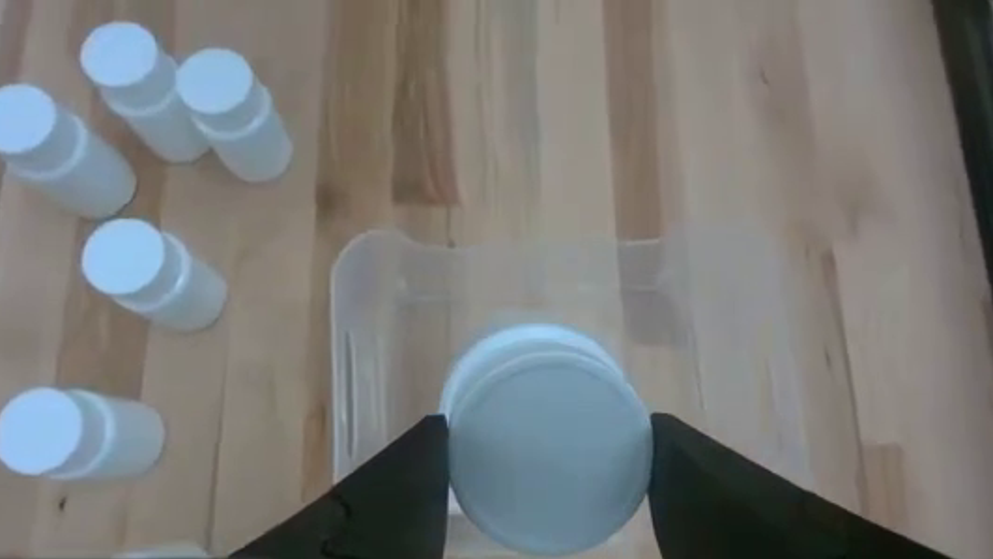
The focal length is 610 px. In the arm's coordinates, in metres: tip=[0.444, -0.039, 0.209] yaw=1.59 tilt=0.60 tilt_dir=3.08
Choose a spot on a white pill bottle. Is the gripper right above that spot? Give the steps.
White pill bottle: pixel (546, 460)
Going straight down, the gripper lands at: (546, 440)
Gap right in the image: about 0.000 m
Gap up in the image: about -0.004 m
Image right, in the arm's axes = (cos(yaw), sin(yaw)) = (cos(1.59), sin(1.59)) = (-0.019, 1.000)
Image up, in the arm's axes = (-sin(yaw), cos(yaw)) = (-1.000, -0.019)
Move = gap right * image right + gap up * image up = 0.000 * (-0.019, 1.000) + (-0.004) * (-1.000, -0.019) = (0.004, 0.000) m
Goal = tip + move = (0.444, -0.039) + (0.004, 0.000) = (0.448, -0.039) m
Distance to move = sqrt(0.004^2 + 0.000^2) = 0.004 m
Lined up (within 0.02 m)? 0.004 < 0.02, so yes
